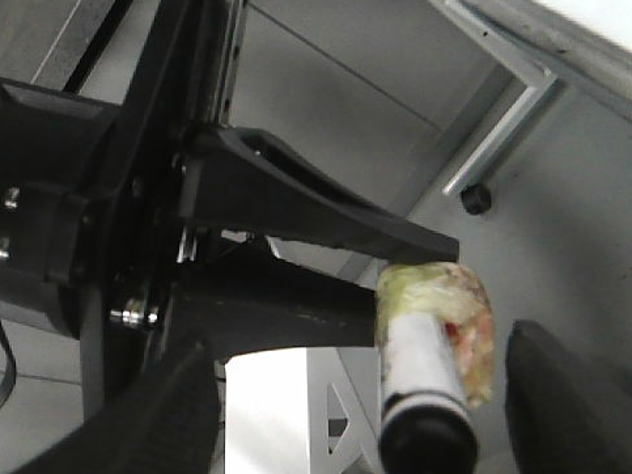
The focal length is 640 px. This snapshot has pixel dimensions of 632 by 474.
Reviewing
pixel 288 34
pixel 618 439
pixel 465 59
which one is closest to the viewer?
pixel 618 439

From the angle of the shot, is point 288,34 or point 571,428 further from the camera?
point 288,34

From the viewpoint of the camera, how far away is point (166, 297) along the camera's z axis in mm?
183

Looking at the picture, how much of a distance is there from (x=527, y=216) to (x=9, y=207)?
1217 millimetres

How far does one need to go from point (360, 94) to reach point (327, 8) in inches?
7.82

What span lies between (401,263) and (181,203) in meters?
0.058

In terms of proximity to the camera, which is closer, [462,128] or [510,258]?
[510,258]

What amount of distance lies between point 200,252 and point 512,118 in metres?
1.215

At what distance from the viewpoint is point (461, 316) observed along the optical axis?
143mm

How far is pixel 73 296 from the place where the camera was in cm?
16.3

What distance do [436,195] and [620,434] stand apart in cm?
140.2

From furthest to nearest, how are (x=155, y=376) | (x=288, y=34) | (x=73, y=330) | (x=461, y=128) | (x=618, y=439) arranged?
1. (x=461, y=128)
2. (x=288, y=34)
3. (x=73, y=330)
4. (x=155, y=376)
5. (x=618, y=439)

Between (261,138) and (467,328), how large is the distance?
86mm

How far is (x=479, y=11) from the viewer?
0.335 m

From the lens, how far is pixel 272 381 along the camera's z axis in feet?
1.728

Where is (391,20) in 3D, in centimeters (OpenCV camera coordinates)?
(13.3, -37.9, 109.9)

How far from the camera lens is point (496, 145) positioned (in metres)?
1.327

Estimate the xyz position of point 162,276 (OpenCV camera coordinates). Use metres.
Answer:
(-0.042, 0.011, 0.182)

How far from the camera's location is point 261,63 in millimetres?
1077

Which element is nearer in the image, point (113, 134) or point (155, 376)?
point (155, 376)

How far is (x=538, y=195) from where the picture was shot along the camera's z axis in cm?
126.0

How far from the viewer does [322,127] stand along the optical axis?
3.998 ft

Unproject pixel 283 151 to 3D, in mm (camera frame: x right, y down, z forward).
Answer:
(-10, -26, 195)
